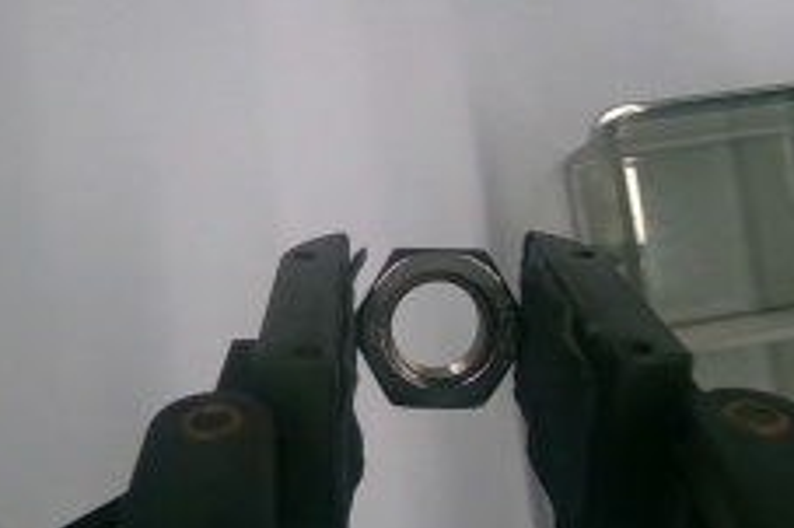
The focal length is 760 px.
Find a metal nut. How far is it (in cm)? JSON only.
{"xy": [424, 386], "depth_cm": 9.5}
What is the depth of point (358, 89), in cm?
19.1
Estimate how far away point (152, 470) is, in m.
0.06
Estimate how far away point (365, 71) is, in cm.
19.2
